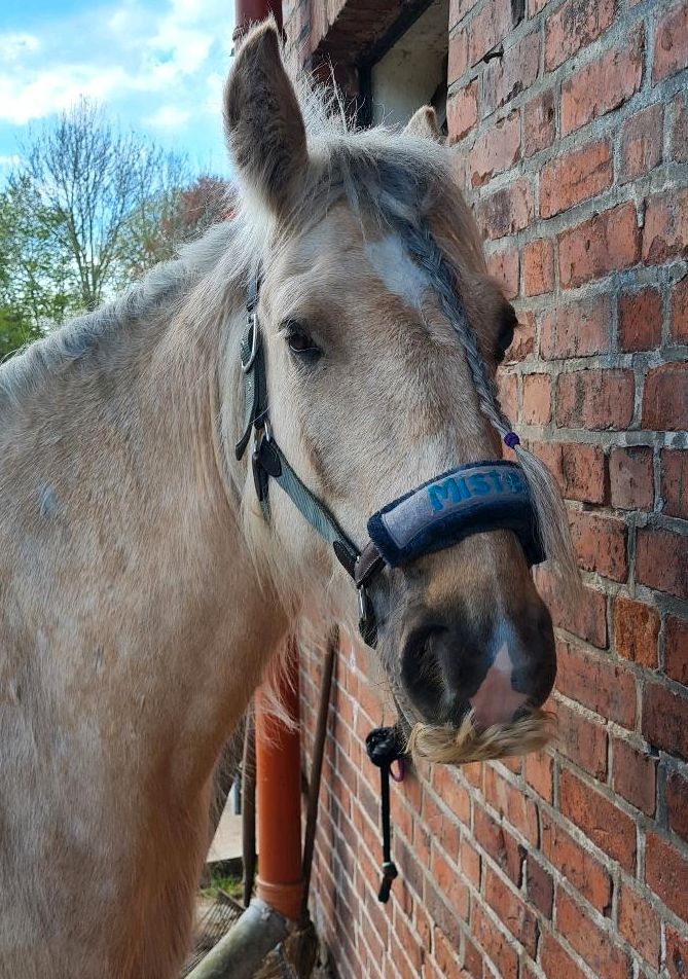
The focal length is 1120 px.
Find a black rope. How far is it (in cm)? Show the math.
Position in the image: (384, 759)
Edges: (384, 728), (386, 903)
Span in pixels = √((386 − 384)² + (903 − 728)²) = 175 px
True span ≈ 31.1 cm
Depth = focal length × true span / span in pixels = 1120 × 31.1 / 175 = 199.0 cm
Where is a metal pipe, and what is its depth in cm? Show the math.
Position in the image: (280, 793)
Edges: (280, 910), (290, 639)
Span in pixels = √((290 − 280)² + (910 − 639)²) = 271 px
True span ≈ 65.7 cm
Depth = focal length × true span / span in pixels = 1120 × 65.7 / 271 = 271.5 cm
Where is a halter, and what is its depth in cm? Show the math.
Position in the image: (398, 517)
Edges: (244, 419), (534, 564)
Span in pixels = √((534 − 244)² + (564 − 419)²) = 324 px
True span ≈ 35.8 cm
Depth = focal length × true span / span in pixels = 1120 × 35.8 / 324 = 123.8 cm
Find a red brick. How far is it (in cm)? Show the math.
Position in the image: (603, 84)
Edges: (562, 123), (644, 42)
Span in pixels = √((644 − 562)² + (123 − 42)²) = 115 px
True span ≈ 14.8 cm
Depth = focal length × true span / span in pixels = 1120 × 14.8 / 115 = 144.1 cm
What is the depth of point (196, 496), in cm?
156.8
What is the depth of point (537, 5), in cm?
158.8
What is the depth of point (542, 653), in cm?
120.1
